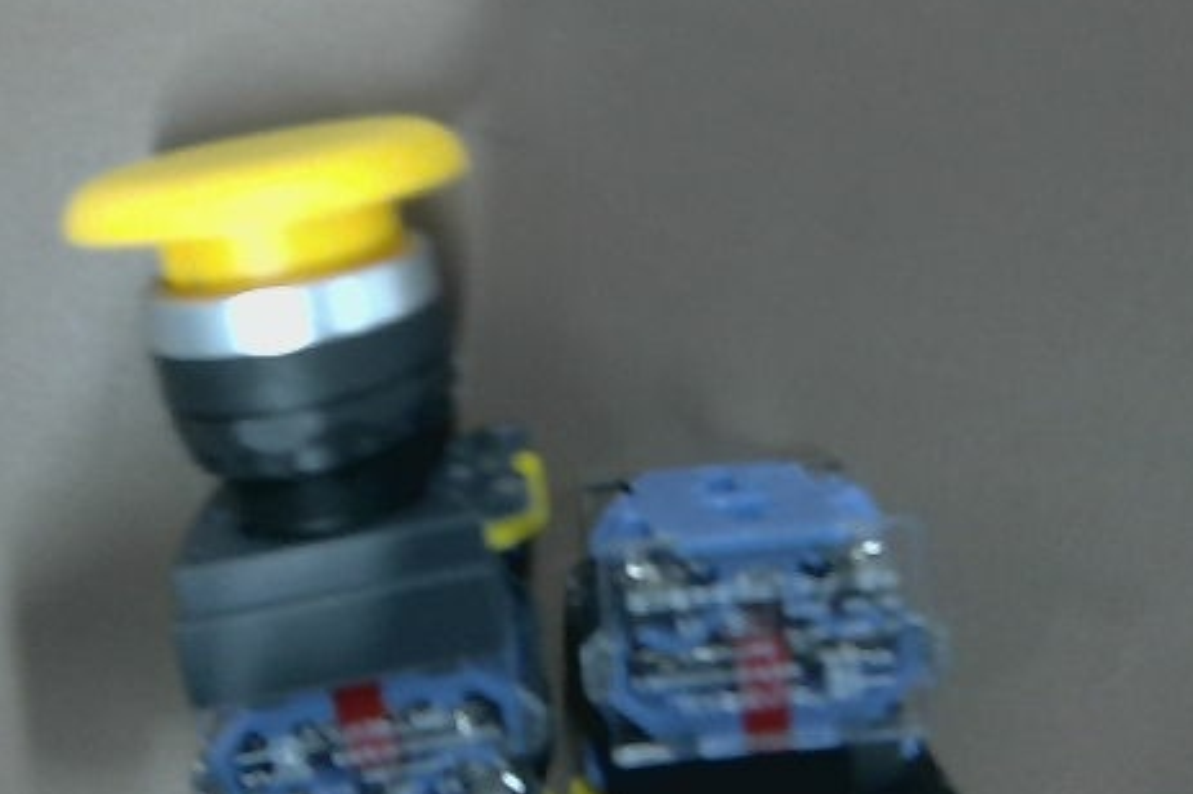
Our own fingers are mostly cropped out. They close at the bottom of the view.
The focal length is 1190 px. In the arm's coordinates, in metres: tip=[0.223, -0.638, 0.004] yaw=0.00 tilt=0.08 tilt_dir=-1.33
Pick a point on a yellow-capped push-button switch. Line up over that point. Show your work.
Yellow-capped push-button switch: pixel (287, 204)
Where the gripper would land: (624, 790)
Offset right in the picture ≈ -0.039 m
Offset up in the picture ≈ 0.080 m
Picture right, in the arm's axes = (cos(yaw), sin(yaw)) = (cos(0.00), sin(0.00)) = (1.000, 0.000)
Picture up, in the arm's axes = (-sin(yaw), cos(yaw)) = (0.000, 1.000)
Move = offset right × picture right + offset up × picture up = -0.039 × (1.000, 0.000) + 0.080 × (0.000, 1.000) = (-0.039, 0.080) m
New position = tip + move = (0.223, -0.638) + (-0.039, 0.080) = (0.184, -0.558) m
Distance to move = √((-0.039)² + 0.080²) = 0.089 m
Lined up to begin with (within 0.02 m)? 0.089 ≥ 0.02, so no
